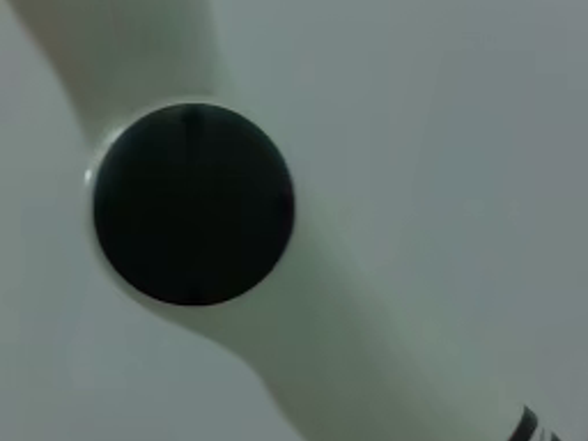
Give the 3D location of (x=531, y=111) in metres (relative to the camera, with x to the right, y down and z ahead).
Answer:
(0.132, -0.060, 0.784)

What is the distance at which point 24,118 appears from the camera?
787 mm

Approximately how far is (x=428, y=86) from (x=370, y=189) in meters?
0.066

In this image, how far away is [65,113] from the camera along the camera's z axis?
2.585ft

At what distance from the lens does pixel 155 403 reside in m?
0.767

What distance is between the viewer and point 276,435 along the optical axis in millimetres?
764

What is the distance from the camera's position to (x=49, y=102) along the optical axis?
2.590ft

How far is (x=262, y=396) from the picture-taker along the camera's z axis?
767 millimetres

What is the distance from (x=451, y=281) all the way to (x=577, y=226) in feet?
0.249

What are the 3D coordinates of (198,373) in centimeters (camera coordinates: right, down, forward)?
(-5.3, 8.5, 76.9)

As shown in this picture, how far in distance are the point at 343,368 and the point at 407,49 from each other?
0.375 m

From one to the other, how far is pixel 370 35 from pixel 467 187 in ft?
0.331

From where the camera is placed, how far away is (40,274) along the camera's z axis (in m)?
0.776

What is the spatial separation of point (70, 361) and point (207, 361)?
77 millimetres

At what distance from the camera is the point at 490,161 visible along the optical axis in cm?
78.1

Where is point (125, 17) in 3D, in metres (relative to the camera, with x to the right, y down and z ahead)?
(-0.055, -0.066, 0.454)

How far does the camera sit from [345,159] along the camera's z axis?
0.782 m
